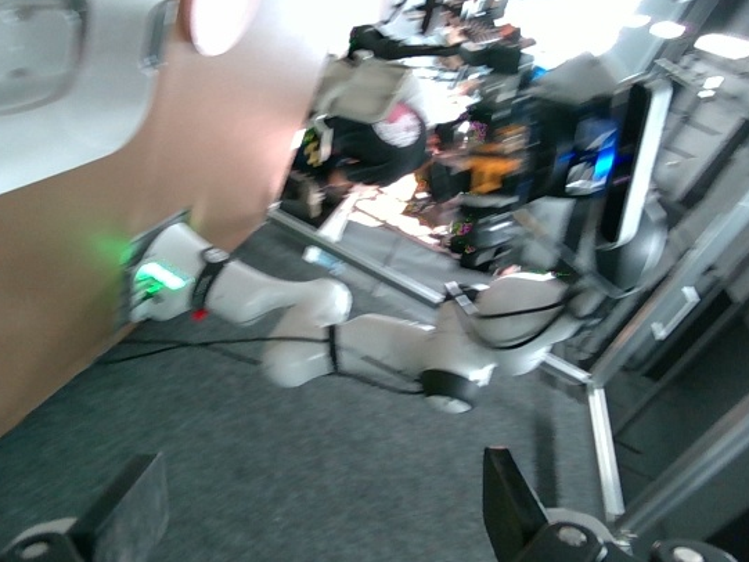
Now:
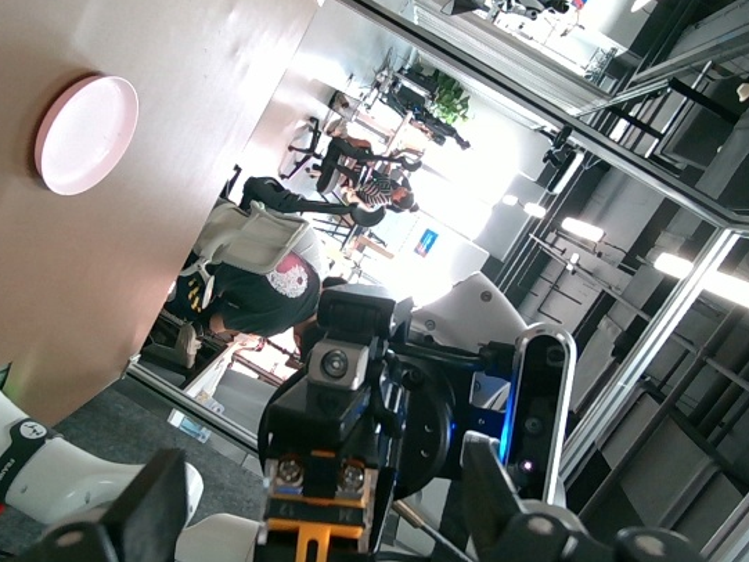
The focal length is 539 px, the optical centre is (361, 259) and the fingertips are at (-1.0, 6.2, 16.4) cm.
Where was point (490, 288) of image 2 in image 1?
[598, 57]
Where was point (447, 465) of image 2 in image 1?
[556, 187]
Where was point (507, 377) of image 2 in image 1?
[606, 118]
